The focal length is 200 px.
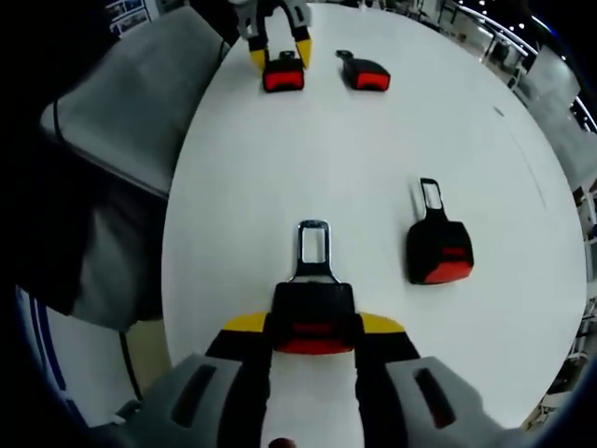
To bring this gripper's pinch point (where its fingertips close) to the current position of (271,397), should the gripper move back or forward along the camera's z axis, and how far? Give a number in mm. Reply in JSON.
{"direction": "back", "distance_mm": 18}

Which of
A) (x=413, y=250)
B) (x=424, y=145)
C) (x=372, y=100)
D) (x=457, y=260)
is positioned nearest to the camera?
(x=457, y=260)

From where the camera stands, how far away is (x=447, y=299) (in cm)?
12.5

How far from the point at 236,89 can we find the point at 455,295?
0.349 m

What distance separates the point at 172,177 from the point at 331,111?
0.189m

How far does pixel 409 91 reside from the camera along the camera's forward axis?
0.687 feet

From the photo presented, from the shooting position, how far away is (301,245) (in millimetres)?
141

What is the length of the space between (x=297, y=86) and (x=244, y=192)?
0.153m

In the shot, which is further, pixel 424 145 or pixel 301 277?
pixel 424 145

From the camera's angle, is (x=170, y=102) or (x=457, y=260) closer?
(x=457, y=260)

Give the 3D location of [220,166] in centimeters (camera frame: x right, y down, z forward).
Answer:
(-8.0, -5.9, 16.9)

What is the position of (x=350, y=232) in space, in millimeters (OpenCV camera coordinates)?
(34, 3, 145)

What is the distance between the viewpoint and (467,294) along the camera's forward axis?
12.4 cm

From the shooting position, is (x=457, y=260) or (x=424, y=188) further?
(x=424, y=188)

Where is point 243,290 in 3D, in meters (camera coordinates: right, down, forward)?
(-0.044, 0.045, 0.134)

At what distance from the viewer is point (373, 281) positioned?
0.439 ft

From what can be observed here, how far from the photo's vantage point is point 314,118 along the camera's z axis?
0.606ft

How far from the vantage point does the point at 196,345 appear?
12.0cm

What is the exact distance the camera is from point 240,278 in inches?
5.39

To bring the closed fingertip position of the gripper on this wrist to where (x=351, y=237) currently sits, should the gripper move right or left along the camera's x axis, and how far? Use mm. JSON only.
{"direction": "right", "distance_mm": 30}

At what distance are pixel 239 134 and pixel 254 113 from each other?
0.120ft

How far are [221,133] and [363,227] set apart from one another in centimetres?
17.5

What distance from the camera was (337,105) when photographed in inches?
7.56

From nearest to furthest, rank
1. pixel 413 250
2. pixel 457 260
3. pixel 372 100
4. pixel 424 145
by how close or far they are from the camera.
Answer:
1. pixel 457 260
2. pixel 413 250
3. pixel 424 145
4. pixel 372 100

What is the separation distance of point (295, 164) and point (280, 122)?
6.0 centimetres

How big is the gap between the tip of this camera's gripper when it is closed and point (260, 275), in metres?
0.047

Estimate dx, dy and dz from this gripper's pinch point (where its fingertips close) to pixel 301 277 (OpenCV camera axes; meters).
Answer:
(-0.006, -0.028, 0.010)
